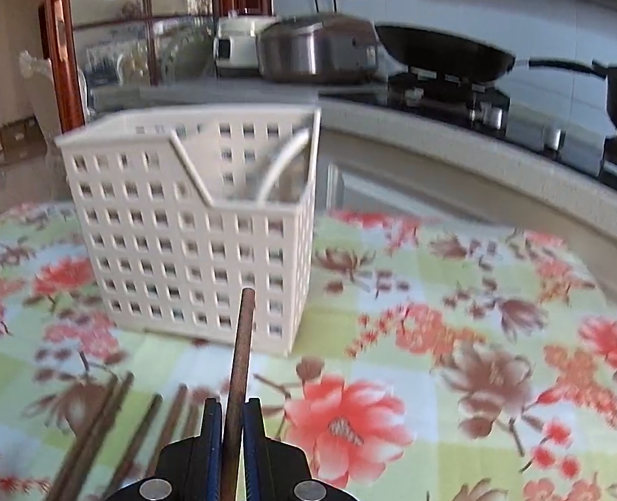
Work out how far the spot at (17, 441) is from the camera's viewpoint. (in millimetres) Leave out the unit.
175
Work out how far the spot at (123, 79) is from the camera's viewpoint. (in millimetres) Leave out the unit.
1307
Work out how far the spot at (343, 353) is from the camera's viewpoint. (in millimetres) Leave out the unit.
270
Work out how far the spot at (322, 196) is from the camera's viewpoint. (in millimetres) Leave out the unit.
788
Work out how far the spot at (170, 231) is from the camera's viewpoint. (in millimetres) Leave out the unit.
226
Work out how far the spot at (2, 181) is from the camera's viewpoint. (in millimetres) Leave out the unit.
3110
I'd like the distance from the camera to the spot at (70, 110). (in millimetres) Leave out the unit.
1159
